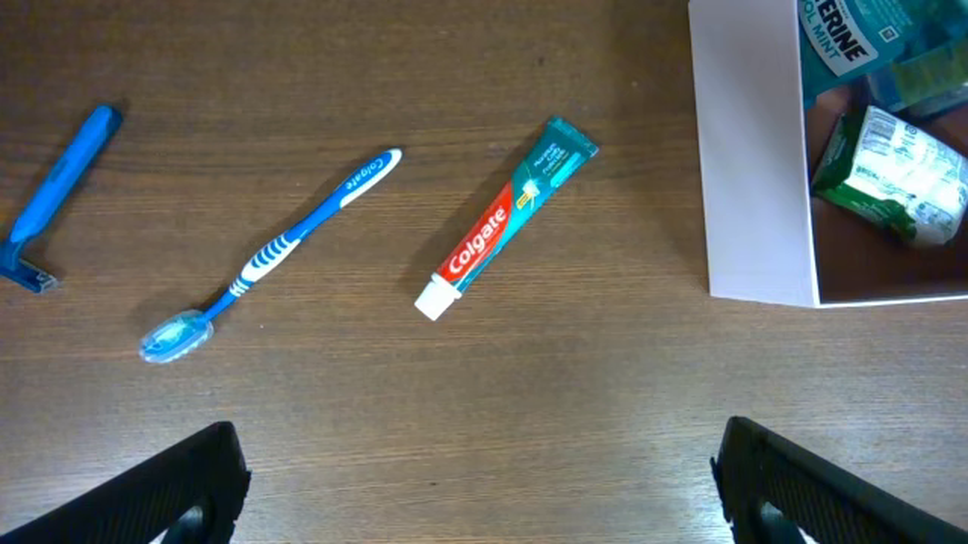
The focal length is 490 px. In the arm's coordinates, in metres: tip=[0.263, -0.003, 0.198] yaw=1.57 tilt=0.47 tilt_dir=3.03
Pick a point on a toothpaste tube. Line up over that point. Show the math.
Toothpaste tube: at (563, 151)
Spot straight below the gripper: (464, 331)
Error right in the picture: about 0.059 m
Error up in the picture: about 0.110 m
Picture right, in the arm's axes = (cos(yaw), sin(yaw)) = (cos(1.57), sin(1.57)) = (0.001, 1.000)
Picture up, in the arm's axes = (-sin(yaw), cos(yaw)) = (-1.000, 0.001)
Move = error right * picture right + error up * picture up = 0.059 * (0.001, 1.000) + 0.110 * (-1.000, 0.001) = (-0.110, 0.059) m
Target = tip + move = (0.263, -0.003) + (-0.110, 0.059) = (0.153, 0.056) m
Length of the move = sqrt((-0.110)^2 + 0.059^2) = 0.125 m
Lined up before moving (within 0.02 m)? 0.125 >= 0.02, so no
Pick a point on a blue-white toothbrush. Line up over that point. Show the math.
Blue-white toothbrush: at (183, 333)
Spot straight below the gripper: (464, 331)
Error right in the picture: about -0.161 m
Error up in the picture: about 0.000 m
Picture right, in the arm's axes = (cos(yaw), sin(yaw)) = (cos(1.57), sin(1.57)) = (0.001, 1.000)
Picture up, in the arm's axes = (-sin(yaw), cos(yaw)) = (-1.000, 0.001)
Move = error right * picture right + error up * picture up = -0.161 * (0.001, 1.000) + 0.000 * (-1.000, 0.001) = (0.000, -0.161) m
Target = tip + move = (0.263, -0.003) + (0.000, -0.161) = (0.263, -0.164) m
Length of the move = sqrt(0.000^2 + (-0.161)^2) = 0.161 m
Lined up before moving (within 0.02 m)? 0.161 >= 0.02, so no
